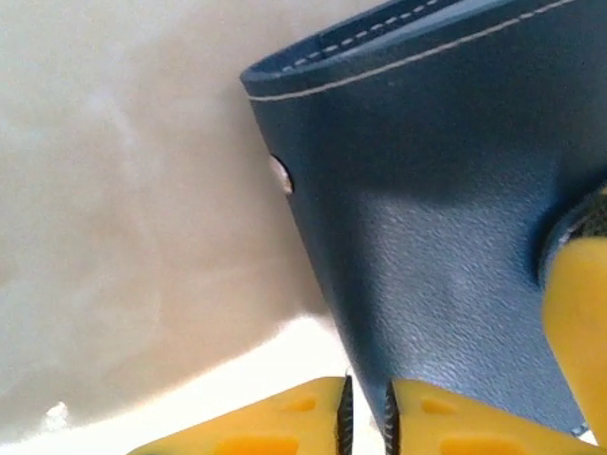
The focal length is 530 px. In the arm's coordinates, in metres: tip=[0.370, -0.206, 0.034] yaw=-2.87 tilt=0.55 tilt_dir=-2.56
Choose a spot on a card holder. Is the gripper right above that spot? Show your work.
Card holder: at (443, 127)
Going straight down, the gripper lands at: (350, 381)
Offset right in the image ≈ 0.011 m
Offset up in the image ≈ 0.049 m
Image right, in the arm's axes = (cos(yaw), sin(yaw)) = (cos(-2.87), sin(-2.87)) = (-0.963, -0.268)
Image up, in the arm's axes = (-sin(yaw), cos(yaw)) = (0.268, -0.963)
Move = offset right × image right + offset up × image up = 0.011 × (-0.963, -0.268) + 0.049 × (0.268, -0.963) = (0.003, -0.050) m
New position = tip + move = (0.370, -0.206) + (0.003, -0.050) = (0.373, -0.256) m
Distance to move = √(0.003² + (-0.050)²) = 0.050 m
Lined up (within 0.02 m)? 0.050 ≥ 0.02, so no
